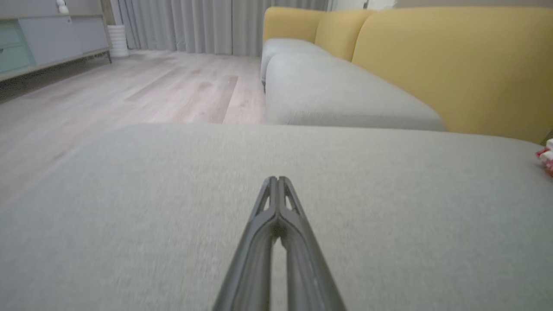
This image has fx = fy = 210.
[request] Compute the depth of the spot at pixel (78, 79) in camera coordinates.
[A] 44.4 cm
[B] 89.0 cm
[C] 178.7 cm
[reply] [C] 178.7 cm
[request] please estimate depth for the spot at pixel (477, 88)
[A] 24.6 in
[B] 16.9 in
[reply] [A] 24.6 in
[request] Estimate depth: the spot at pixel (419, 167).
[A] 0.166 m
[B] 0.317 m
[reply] [B] 0.317 m
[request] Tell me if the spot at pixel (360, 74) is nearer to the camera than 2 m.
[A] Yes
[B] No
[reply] [A] Yes
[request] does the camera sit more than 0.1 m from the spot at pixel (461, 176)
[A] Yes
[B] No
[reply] [A] Yes
